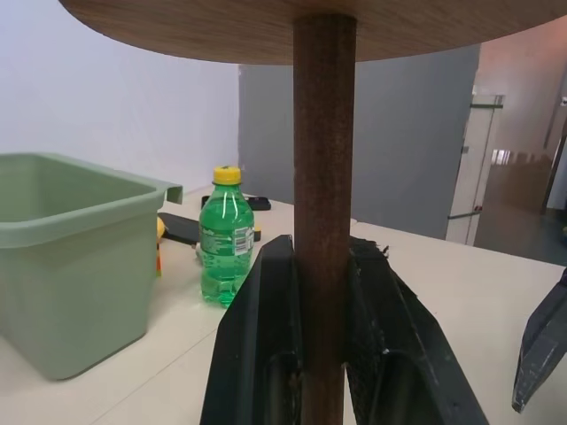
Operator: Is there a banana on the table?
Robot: No, none is visible.
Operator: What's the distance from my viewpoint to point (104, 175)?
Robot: 362mm
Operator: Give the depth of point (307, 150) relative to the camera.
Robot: 73mm
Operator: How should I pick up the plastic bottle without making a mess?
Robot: Keep it upright and grip gently.
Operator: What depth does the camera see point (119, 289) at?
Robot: 294mm
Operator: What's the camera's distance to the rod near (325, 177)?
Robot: 73mm
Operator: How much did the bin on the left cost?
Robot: Can't tell from the photo.
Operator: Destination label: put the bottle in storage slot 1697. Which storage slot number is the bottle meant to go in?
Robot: Slot 1697.
